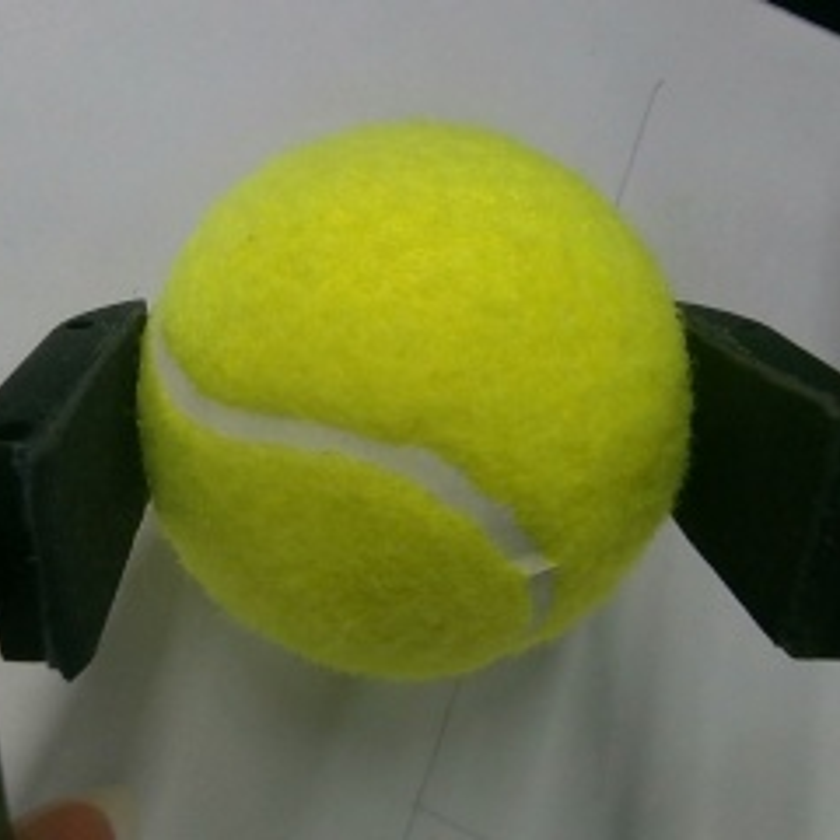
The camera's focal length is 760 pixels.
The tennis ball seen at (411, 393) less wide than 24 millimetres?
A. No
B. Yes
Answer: A. No
